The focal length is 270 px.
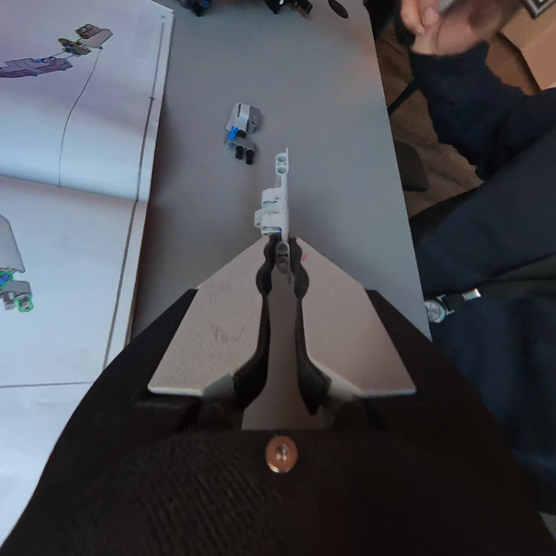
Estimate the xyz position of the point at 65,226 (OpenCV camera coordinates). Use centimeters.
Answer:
(-9.6, -2.4, 12.4)

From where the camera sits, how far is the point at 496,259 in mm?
250

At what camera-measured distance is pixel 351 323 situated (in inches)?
3.26

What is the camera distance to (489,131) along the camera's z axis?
0.35 metres

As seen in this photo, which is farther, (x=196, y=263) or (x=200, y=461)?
(x=196, y=263)

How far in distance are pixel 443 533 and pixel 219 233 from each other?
0.16 metres

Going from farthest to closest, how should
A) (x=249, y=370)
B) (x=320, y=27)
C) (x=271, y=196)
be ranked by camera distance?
(x=320, y=27)
(x=271, y=196)
(x=249, y=370)

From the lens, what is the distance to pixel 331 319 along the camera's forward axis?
84mm

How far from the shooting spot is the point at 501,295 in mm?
246

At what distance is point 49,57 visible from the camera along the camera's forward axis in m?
0.16

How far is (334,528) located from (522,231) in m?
0.29

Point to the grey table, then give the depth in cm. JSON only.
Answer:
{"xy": [314, 88], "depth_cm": 27.4}

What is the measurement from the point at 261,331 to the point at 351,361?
2.6cm

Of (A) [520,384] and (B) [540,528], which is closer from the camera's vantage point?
(B) [540,528]

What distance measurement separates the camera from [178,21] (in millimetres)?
218

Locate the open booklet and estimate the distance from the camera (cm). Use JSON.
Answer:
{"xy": [48, 186], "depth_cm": 13.1}

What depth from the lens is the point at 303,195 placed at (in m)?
0.22

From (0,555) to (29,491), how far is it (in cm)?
7.7

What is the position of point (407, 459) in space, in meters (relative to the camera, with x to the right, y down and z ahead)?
(0.023, 0.033, 0.050)
